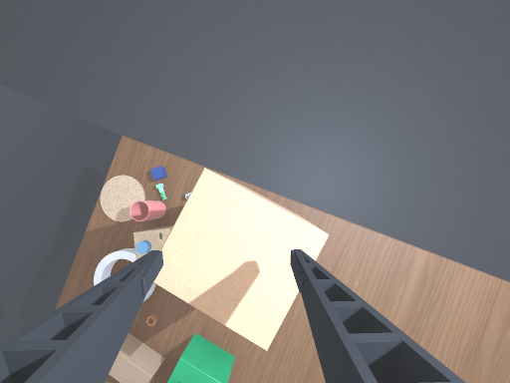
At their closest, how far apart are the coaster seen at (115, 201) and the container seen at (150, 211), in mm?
11
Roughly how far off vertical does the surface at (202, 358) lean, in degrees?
0
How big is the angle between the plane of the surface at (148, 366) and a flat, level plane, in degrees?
90
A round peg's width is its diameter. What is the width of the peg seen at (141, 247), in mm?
19
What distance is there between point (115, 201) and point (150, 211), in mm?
112
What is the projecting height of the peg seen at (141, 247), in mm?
11
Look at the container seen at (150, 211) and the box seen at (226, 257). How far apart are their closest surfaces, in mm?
112
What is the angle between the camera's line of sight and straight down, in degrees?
6
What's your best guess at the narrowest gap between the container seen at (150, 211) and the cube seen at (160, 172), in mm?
37
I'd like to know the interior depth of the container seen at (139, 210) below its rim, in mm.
51
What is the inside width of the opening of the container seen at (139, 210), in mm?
30
